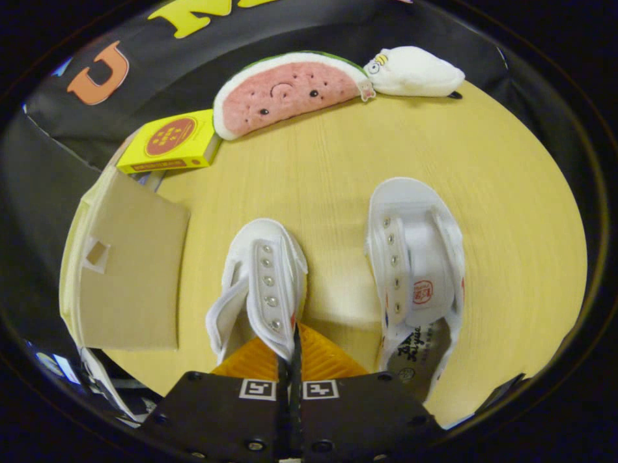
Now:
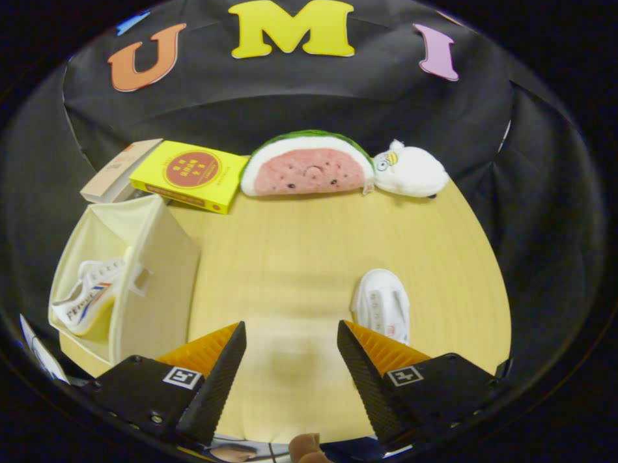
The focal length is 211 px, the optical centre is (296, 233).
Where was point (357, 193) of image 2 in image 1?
[356, 103]
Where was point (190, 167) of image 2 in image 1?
[168, 135]
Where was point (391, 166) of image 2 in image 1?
[383, 65]
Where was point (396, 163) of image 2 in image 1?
[387, 61]
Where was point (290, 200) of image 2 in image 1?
[274, 130]
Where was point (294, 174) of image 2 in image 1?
[259, 98]
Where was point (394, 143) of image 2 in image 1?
[383, 50]
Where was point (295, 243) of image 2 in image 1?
[284, 174]
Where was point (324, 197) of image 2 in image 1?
[314, 116]
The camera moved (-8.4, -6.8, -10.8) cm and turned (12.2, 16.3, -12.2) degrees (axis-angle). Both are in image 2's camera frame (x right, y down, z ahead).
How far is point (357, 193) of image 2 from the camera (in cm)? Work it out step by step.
In image 1: (356, 103)
Lens distortion: too large to triangulate
Depth by eye ≈ 49.2 cm
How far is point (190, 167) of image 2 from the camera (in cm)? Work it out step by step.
In image 1: (168, 135)
Lens distortion: too large to triangulate
Depth by eye ≈ 43.3 cm
